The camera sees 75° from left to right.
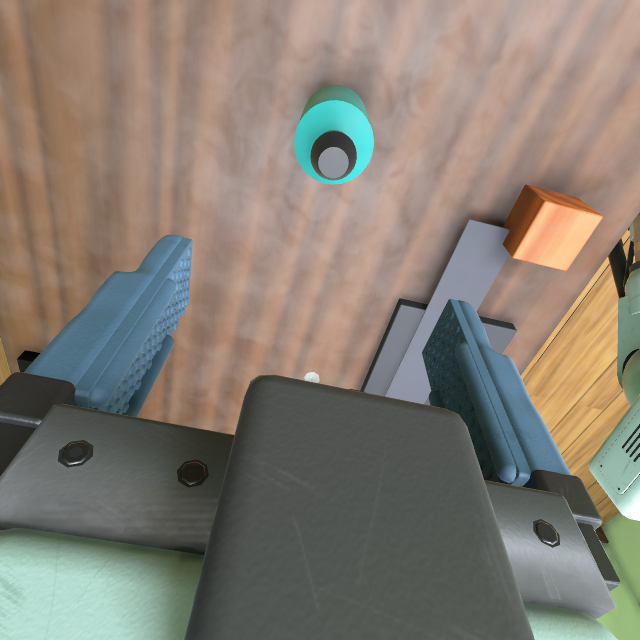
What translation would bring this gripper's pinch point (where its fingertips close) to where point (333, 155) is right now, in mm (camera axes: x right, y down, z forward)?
(10, -100, 112)

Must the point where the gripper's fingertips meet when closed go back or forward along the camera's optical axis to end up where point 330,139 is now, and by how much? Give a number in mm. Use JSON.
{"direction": "forward", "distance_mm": 114}

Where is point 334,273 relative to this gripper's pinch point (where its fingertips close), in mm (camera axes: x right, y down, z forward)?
(18, -47, 325)

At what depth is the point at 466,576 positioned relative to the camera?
1.58 inches

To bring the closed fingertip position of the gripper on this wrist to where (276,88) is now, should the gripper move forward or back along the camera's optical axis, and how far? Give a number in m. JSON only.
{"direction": "forward", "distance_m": 0.215}

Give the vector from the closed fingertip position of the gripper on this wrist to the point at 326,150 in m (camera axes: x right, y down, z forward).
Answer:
(0.005, -0.102, 0.111)

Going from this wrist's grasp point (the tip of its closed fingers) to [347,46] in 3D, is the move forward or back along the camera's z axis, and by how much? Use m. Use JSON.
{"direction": "forward", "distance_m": 0.195}

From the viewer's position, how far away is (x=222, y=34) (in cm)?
35.1

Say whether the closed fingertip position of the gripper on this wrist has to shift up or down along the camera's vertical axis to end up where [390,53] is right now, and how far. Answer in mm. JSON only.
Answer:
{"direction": "up", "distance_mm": 221}

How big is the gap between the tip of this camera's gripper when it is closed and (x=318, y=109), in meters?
0.200

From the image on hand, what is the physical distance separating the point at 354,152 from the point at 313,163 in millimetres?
29

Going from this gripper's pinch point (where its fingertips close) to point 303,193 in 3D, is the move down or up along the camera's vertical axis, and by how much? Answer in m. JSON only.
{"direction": "up", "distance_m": 0.123}

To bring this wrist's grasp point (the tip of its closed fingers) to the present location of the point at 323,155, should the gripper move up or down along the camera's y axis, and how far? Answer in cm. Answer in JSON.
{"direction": "up", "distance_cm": 10.0}

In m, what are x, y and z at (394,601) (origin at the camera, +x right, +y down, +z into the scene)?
(0.007, 0.025, 0.037)

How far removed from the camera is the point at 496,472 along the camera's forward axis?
10.3cm

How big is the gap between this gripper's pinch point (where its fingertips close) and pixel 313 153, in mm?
160

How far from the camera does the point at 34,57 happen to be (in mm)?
366

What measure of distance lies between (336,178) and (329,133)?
2.9cm

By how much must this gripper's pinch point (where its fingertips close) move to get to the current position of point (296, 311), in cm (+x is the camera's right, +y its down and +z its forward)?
(-2.8, -0.3, 35.9)

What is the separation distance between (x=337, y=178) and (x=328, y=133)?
2.9 cm
